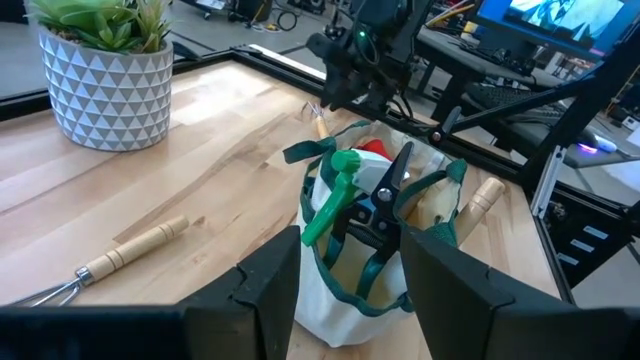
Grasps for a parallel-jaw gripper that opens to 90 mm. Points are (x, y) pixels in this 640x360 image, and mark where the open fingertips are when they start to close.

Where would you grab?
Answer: [[304, 182], [326, 160]]

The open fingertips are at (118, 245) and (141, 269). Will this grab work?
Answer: Yes

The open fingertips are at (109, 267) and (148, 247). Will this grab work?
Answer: No

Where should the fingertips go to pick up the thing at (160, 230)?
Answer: [[101, 243], [171, 264]]

